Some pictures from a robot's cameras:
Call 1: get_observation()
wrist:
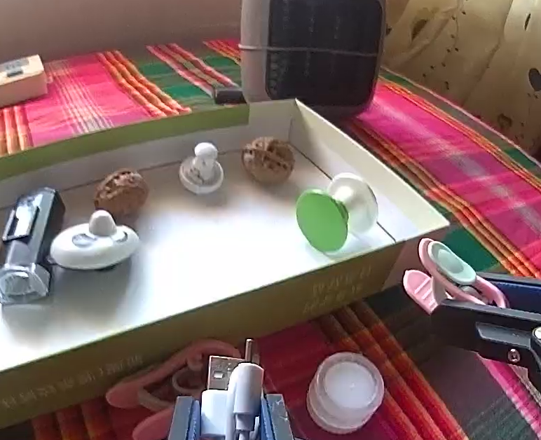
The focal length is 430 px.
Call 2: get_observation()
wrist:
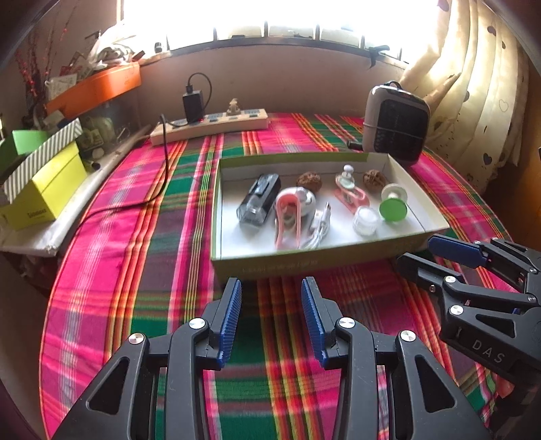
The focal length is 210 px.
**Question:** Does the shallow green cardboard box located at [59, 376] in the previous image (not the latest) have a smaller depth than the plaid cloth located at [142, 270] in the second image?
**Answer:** Yes

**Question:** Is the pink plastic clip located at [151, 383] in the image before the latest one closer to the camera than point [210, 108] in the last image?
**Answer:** Yes

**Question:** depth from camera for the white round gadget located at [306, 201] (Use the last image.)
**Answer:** 8 inches

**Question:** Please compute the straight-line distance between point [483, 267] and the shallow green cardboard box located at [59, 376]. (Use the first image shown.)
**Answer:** 9 inches

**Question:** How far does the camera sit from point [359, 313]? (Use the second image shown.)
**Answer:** 6 inches

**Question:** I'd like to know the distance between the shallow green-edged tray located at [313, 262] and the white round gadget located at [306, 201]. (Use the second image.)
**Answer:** 3 inches

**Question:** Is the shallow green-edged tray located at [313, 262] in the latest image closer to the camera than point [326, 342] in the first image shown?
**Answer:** Yes

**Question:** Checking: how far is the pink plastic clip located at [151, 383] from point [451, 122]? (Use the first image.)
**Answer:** 16 inches

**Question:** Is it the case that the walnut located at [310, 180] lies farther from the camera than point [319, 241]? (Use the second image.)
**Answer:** Yes

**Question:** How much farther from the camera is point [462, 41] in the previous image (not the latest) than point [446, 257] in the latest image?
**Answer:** 23 inches

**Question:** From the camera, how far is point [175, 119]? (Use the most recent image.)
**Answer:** 20 inches

